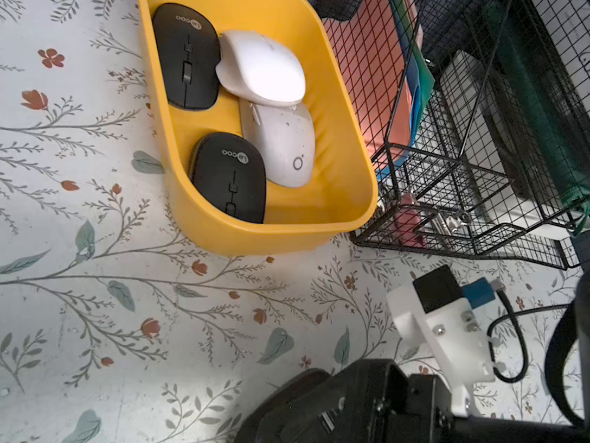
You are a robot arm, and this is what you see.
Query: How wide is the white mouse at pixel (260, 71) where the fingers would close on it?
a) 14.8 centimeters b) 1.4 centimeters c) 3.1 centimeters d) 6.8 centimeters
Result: d
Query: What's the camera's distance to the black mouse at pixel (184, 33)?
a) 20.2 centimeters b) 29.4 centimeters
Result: b
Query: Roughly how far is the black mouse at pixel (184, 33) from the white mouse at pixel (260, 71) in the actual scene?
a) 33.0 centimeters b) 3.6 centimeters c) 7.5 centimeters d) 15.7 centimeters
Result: c
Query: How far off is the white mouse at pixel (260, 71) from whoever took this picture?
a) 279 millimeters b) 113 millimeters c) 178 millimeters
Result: a
